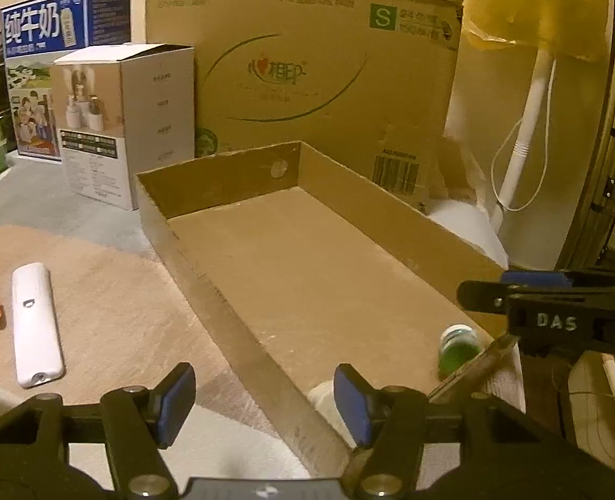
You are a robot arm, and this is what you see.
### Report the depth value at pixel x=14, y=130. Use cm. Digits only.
54.7

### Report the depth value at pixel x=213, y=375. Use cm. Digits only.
26.5

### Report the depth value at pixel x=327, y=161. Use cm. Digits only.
45.0

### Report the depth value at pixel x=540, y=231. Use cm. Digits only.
107.3

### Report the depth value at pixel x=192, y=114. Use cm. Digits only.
48.4

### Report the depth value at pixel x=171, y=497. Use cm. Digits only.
5.4

